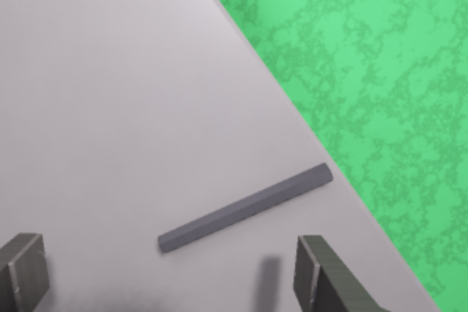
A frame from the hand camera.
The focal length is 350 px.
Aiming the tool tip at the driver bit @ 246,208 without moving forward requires one inch right and zero inches up.
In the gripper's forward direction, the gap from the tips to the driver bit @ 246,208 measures one inch.
